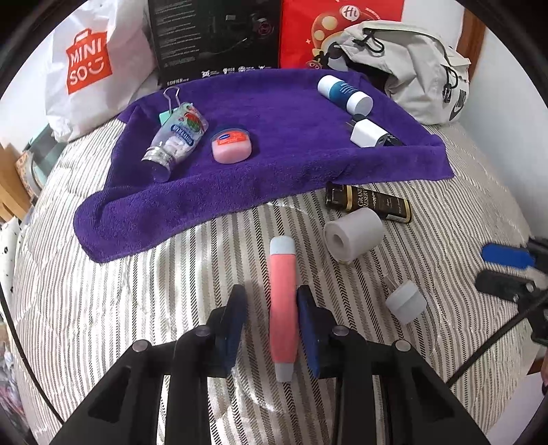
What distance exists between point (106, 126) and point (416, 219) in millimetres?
465

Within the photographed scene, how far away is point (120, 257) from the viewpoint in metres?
0.135

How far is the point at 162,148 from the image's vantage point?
147mm

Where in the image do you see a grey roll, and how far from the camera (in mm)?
(352, 236), 117 mm

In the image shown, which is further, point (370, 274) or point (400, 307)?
point (370, 274)

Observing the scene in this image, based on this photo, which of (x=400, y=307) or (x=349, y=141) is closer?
(x=400, y=307)

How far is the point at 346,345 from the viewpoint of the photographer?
67 millimetres

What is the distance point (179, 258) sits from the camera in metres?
0.138

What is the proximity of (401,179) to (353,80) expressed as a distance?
0.201 meters

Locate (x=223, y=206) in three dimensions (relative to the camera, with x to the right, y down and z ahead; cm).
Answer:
(-3.3, -2.2, 14.3)

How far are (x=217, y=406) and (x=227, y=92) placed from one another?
12.95 inches

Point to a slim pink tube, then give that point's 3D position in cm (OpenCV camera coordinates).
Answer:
(283, 301), at (0.7, 3.5, 11.2)

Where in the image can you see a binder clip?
(171, 99)

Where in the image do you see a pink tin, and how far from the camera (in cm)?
(231, 145), 16.0 cm

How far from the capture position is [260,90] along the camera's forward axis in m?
0.241

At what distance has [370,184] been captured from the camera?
0.173 m

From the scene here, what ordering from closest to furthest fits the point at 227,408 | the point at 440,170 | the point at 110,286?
1. the point at 227,408
2. the point at 110,286
3. the point at 440,170

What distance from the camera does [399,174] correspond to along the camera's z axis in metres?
0.169

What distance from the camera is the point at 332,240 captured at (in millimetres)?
132

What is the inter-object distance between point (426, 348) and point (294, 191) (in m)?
0.156

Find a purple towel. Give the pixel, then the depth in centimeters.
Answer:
(274, 160), 13.1 centimeters

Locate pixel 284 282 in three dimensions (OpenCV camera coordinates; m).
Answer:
(0.008, 0.026, 0.117)

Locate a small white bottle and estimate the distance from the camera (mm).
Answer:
(344,95), 208 mm
